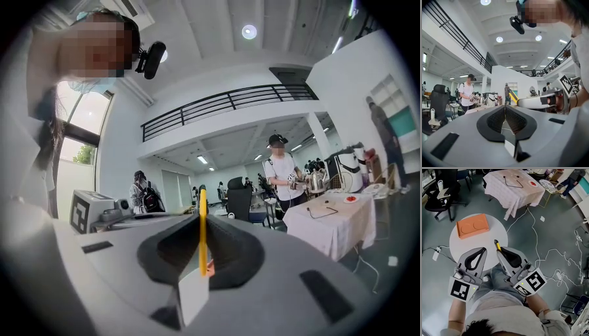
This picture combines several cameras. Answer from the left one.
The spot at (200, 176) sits 551 cm from the camera.
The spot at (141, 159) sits 293 cm from the camera.
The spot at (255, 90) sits 249 cm from the camera.
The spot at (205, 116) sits 269 cm from the camera.
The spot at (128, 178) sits 232 cm from the camera.
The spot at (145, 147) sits 276 cm from the camera.
